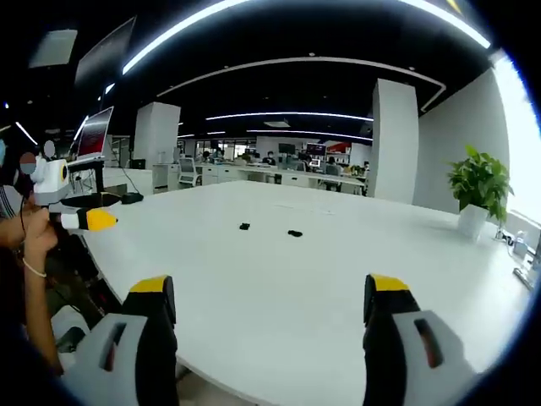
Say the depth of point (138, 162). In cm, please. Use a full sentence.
Along the camera's viewing axis, point (138, 162) is 370.6 cm out.
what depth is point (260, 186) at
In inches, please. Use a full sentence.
The camera is separated from point (260, 186) by 45.2 in.
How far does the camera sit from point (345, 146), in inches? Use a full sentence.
The depth of point (345, 146) is 188.0 in.
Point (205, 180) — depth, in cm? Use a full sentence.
The z-distance from the camera to point (205, 180) is 324.8 cm.
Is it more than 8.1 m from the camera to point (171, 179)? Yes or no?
no
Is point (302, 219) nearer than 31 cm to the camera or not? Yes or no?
no
